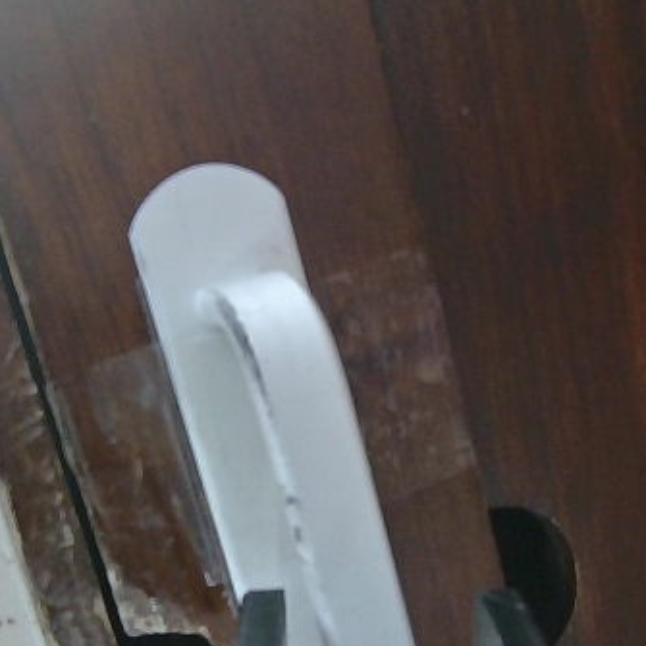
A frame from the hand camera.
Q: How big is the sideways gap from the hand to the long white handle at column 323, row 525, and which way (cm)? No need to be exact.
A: left: 1
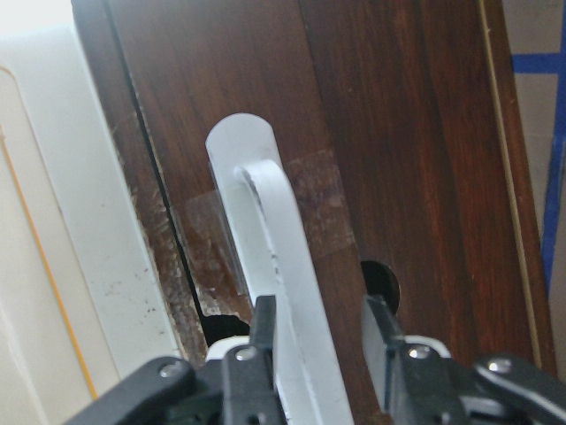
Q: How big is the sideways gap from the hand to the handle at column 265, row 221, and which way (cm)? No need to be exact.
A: left: 2
